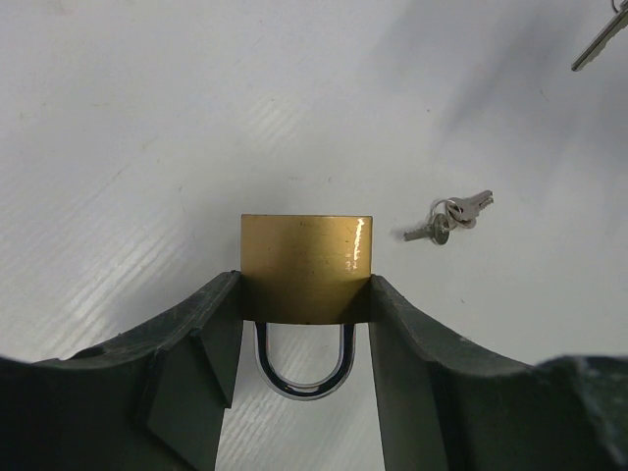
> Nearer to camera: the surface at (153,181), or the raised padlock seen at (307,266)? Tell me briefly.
The raised padlock seen at (307,266) is in front.
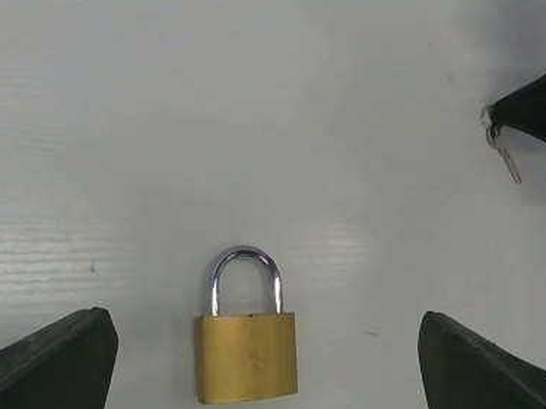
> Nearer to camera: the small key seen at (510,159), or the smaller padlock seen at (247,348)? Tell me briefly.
The smaller padlock is in front.
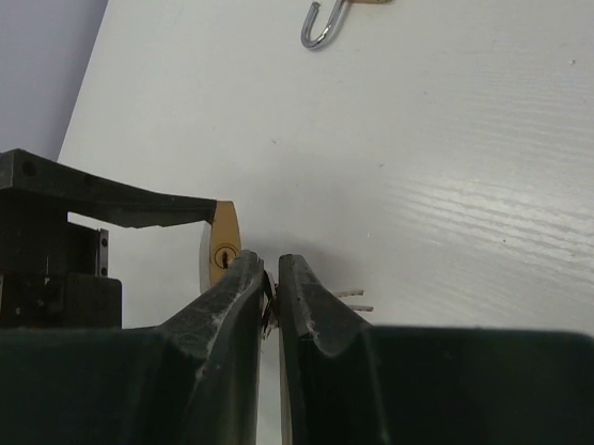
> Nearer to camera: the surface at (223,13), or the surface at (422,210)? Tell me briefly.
The surface at (422,210) is in front.
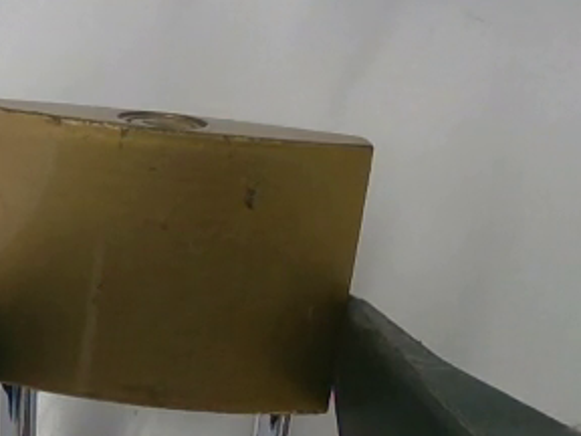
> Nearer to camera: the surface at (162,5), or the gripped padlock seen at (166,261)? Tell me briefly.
The gripped padlock seen at (166,261) is in front.
